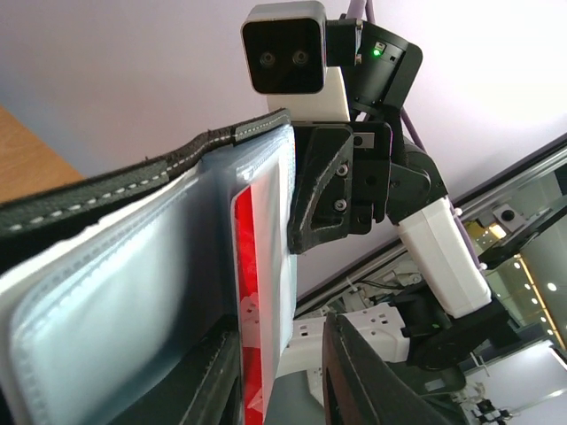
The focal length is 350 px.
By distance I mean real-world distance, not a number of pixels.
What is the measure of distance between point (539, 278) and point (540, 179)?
122.45 inches

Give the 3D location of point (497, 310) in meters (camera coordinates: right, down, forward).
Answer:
(0.245, 0.113, 0.388)

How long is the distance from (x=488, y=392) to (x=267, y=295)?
3.748 metres

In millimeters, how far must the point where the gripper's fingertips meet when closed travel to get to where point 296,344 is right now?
355

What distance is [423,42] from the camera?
0.571 m

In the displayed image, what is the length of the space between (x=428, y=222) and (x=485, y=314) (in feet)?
0.489

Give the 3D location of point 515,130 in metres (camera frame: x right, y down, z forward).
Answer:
(0.451, -0.153, 0.661)

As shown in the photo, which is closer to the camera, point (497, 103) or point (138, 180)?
point (138, 180)

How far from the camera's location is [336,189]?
0.197 m

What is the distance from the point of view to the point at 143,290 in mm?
72

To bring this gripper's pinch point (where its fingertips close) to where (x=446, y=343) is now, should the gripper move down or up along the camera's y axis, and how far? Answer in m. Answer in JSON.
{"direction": "down", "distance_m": 0.124}

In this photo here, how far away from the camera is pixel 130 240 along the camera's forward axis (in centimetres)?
6.7

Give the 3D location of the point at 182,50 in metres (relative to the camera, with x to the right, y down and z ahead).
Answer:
(-0.157, -0.255, 0.549)

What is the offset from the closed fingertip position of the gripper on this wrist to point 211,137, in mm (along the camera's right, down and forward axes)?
(-20, -54, 2)

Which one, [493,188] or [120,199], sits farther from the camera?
[493,188]

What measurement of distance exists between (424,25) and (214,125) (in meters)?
0.386

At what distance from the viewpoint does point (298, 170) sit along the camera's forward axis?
0.170 meters

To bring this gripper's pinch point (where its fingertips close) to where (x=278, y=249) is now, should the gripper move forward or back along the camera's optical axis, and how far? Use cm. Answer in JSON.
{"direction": "forward", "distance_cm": 3.3}

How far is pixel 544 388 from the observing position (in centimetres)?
301.8

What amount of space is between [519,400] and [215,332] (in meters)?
4.033

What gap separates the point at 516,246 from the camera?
52.4 cm

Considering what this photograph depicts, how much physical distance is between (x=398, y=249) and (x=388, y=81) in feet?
1.798

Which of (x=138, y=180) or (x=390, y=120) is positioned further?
(x=390, y=120)

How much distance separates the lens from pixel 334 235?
196 mm

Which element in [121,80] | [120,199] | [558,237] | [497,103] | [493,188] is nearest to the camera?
[120,199]

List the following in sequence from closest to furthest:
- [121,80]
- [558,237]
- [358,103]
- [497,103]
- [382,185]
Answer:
[382,185], [358,103], [121,80], [497,103], [558,237]

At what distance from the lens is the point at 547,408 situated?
303.8cm
